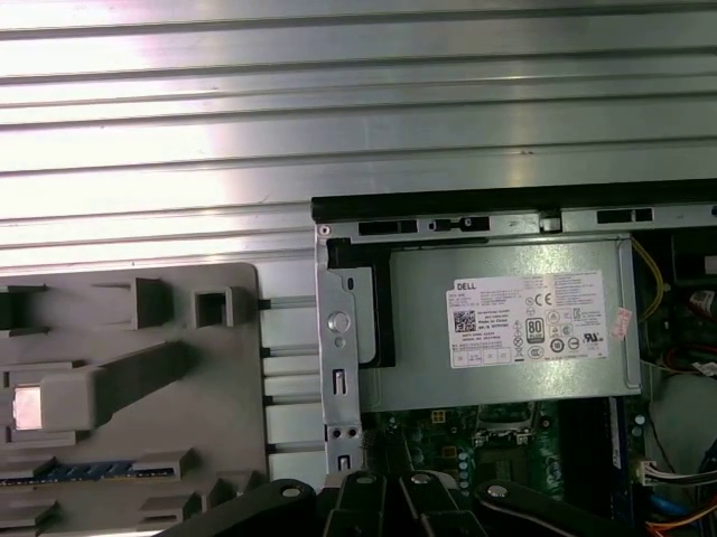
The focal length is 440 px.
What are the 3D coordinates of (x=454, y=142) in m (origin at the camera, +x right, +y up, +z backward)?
(0.081, 0.112, -0.377)

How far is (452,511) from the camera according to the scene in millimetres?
92

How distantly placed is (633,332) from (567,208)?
7.0 centimetres

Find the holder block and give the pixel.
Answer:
(67,401)

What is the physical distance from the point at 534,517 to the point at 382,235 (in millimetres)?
134

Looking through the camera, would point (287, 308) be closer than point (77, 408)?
No

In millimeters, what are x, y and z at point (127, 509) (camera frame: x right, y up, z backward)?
(-186, -190, -353)

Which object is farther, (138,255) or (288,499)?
(138,255)

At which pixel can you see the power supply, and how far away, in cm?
(505, 326), 21.3 cm

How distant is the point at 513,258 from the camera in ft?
0.70

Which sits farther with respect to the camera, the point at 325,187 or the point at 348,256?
the point at 325,187

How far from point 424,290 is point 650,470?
0.26 metres

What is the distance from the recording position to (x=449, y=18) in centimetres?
38.1

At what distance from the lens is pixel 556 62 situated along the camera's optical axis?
1.252 ft

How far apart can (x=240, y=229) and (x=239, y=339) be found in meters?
0.09

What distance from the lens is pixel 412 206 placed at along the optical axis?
202 mm

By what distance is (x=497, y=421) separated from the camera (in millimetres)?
349

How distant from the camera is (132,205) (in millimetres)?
369

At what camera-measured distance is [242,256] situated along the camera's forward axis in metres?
0.37
